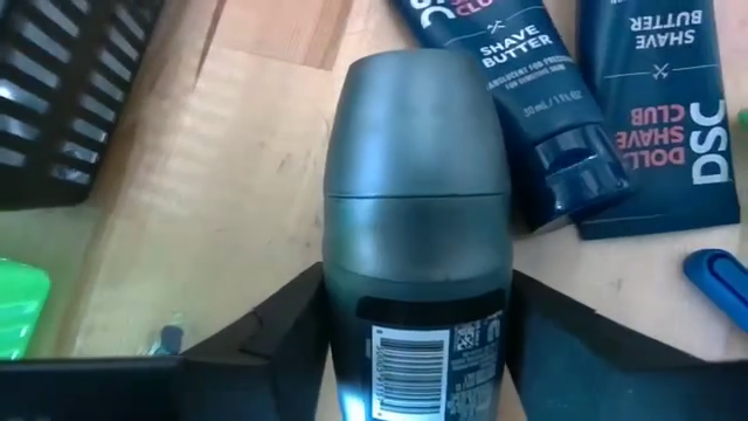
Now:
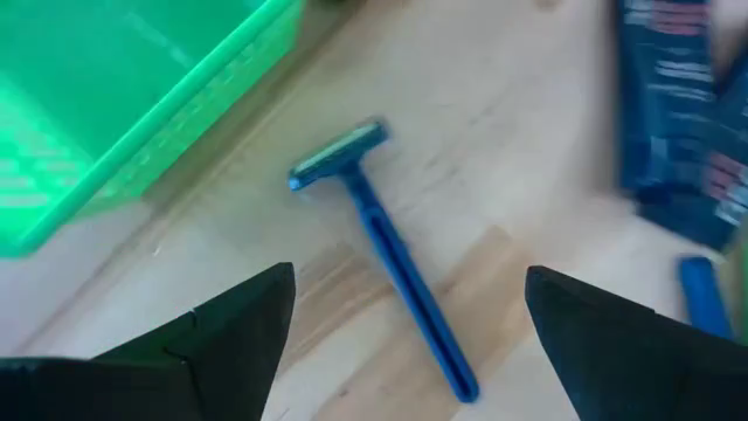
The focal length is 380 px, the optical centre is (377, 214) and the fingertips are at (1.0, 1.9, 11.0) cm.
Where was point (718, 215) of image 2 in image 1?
[697, 182]
